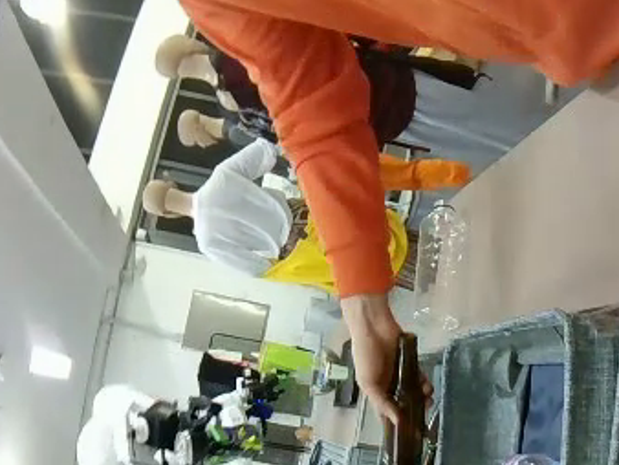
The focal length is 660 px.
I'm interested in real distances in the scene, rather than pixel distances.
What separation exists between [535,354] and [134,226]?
5.221 m

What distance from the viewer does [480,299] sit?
0.993m

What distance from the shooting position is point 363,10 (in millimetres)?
688

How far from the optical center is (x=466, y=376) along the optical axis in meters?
0.756

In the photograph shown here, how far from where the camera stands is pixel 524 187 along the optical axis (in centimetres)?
91.0

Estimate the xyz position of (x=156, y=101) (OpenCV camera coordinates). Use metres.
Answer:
(-1.334, -1.151, 5.619)

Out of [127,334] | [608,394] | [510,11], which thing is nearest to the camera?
[608,394]

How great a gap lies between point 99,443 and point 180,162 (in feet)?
16.273

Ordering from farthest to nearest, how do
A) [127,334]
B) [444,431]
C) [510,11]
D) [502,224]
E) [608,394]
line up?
1. [127,334]
2. [502,224]
3. [444,431]
4. [510,11]
5. [608,394]

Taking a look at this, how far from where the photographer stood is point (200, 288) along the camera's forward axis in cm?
563.6

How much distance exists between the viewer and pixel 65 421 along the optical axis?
15.395 ft

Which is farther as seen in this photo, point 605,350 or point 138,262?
point 138,262

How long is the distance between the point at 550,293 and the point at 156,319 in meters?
5.101

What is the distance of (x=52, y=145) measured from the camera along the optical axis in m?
3.761

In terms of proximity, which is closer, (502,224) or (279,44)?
(279,44)

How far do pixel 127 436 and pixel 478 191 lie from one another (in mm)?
714

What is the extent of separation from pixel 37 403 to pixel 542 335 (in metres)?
4.155

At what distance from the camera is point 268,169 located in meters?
2.739

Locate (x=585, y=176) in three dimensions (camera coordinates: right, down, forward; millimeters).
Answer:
(316, -71, 723)

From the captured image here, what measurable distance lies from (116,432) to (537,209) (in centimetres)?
73.4

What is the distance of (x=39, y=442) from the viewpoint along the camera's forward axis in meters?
4.162

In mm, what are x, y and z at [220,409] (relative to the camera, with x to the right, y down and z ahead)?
(-144, 276, 1018)
